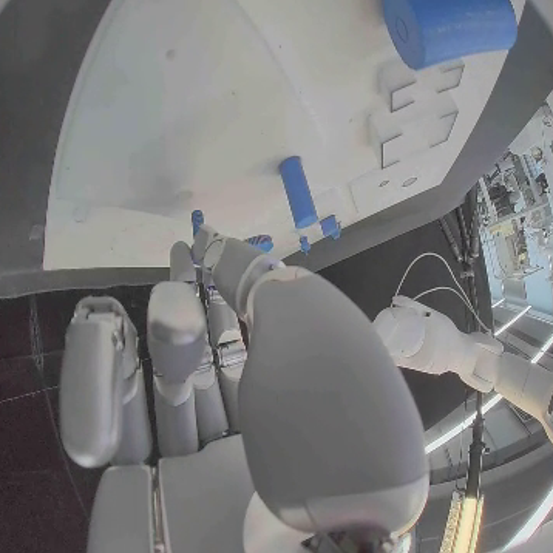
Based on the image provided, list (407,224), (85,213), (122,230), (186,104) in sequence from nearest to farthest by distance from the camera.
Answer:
(186,104) → (85,213) → (122,230) → (407,224)

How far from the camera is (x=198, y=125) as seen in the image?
0.331 feet

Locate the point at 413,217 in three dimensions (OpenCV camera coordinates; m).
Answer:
(0.357, -0.133, 0.479)

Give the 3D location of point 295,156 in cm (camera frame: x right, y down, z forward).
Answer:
(1.4, -7.0, 14.4)

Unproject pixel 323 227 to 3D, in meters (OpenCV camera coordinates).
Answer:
(0.064, -0.053, 0.279)

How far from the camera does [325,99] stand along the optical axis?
4.36 inches

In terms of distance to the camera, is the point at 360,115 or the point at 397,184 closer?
the point at 360,115

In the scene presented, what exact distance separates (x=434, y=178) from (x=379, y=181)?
13.8cm

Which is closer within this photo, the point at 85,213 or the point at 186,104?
the point at 186,104

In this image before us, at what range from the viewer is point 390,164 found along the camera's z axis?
16.0 centimetres

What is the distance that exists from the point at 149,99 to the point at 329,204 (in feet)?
0.704

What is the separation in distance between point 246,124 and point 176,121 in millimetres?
40

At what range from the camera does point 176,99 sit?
0.081 m

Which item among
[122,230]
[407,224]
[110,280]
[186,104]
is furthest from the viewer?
[407,224]

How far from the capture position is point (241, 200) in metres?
0.186

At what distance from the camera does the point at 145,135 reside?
0.294 ft

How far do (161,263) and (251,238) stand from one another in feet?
0.391

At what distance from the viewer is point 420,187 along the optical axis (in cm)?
28.7

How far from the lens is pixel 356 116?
0.129 m

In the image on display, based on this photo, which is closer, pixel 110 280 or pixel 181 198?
pixel 181 198

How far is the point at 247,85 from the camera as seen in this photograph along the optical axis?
0.296ft

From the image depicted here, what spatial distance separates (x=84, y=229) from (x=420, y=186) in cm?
41.9

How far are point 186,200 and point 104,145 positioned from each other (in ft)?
0.252
